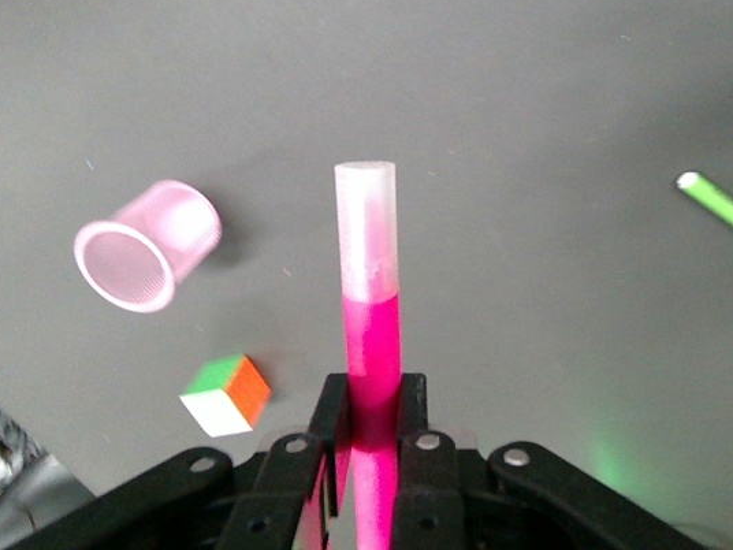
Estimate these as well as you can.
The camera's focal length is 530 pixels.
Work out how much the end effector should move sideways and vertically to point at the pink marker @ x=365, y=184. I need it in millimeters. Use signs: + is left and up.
+1, +76
